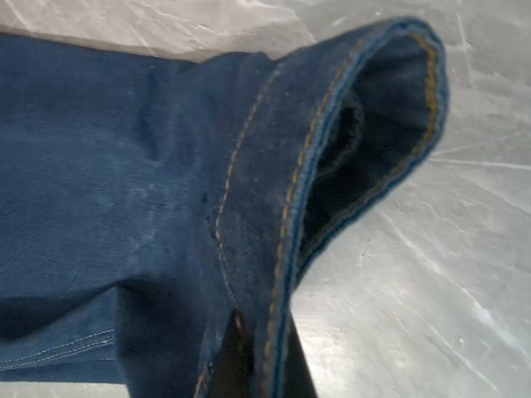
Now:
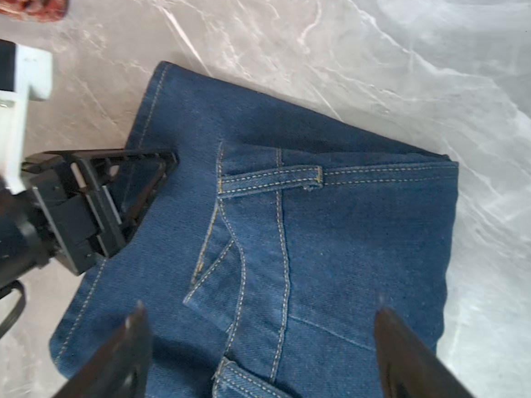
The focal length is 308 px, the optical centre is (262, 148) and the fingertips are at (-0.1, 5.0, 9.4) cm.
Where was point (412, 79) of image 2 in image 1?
[223, 12]
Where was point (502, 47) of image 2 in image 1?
out of view
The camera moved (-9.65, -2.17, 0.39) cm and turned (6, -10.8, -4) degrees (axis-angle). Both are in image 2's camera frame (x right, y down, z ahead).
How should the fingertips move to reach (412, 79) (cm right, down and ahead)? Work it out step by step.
Match in image 1: (223, 12)
Lens distortion: small
Corrected for the turn = (223, 12) rotated by (-6, 10.8, 4) degrees = (290, 49)
Disparity in x = 290 - 412 = -122 px
Pixels from centre = 290 - 262 = 28 px
Depth = (focal length * move right - pixels from centre * move ahead) / disparity = (308 * (-9.65) - 28 * 0.39) / (-122) = (-2972.2 - 10.92) / (-122) = -2983.12 / (-122) = 24.5 cm
Right of the camera ~ 11.9 cm
Down from the camera ~ -5.1 cm
Offset = (right, down, depth) - fingertips = (11.9, -5.1, 24.5) - (-0.1, 5.0, 9.4) = (12.0, -10.1, 15.1) cm
Is that point where the fingertips would close? no
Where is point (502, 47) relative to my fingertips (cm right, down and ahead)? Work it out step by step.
Match in image 1: out of view, so can't triangulate
Estimated depth ~ 22.8 cm
Right of the camera ~ 17.9 cm
Down from the camera ~ -7.0 cm
Offset = (right, down, depth) - fingertips = (17.9, -7.0, 22.8) - (-0.1, 5.0, 9.4) = (18.0, -12.0, 13.4) cm
Is that point where the fingertips would close? no
